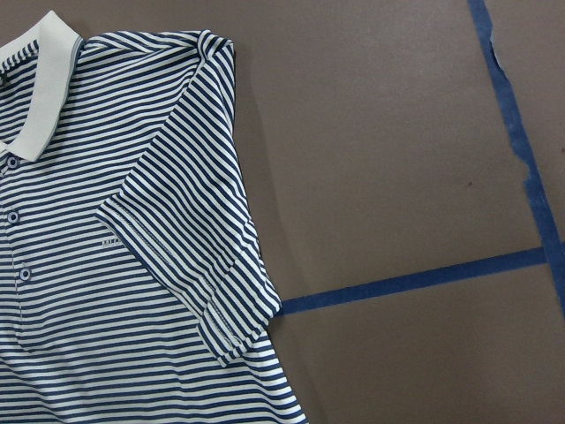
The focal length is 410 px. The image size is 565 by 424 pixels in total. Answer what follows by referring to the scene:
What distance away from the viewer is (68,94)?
0.34 m

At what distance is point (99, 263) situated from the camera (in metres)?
0.33

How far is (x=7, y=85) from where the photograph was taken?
37.0cm

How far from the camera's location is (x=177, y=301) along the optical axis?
305 mm

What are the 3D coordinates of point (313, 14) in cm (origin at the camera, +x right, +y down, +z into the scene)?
(2.2, -14.3, 29.8)

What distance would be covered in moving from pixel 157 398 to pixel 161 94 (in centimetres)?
23.5

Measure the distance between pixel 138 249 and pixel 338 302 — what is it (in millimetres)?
157

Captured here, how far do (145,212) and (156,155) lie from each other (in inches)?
1.80

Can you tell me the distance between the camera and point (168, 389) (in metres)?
0.30

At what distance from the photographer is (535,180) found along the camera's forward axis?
9.78 inches

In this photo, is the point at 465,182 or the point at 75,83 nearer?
the point at 465,182

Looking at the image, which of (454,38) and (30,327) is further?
(30,327)

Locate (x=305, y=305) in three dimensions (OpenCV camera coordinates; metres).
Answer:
(0.015, 0.066, 0.283)

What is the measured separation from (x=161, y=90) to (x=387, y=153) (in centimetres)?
18.6

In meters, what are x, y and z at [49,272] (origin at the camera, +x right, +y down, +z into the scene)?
(-0.196, 0.052, 0.341)

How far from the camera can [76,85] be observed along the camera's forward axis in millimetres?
350

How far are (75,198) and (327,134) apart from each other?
21.7 cm

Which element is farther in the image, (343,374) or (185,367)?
(185,367)

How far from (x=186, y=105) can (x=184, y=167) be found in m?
0.05

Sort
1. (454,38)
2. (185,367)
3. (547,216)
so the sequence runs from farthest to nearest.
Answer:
1. (185,367)
2. (454,38)
3. (547,216)

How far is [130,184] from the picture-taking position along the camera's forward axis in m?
0.32

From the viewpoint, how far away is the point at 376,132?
0.913 feet

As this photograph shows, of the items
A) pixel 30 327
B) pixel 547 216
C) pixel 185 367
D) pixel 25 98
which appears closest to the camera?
pixel 547 216
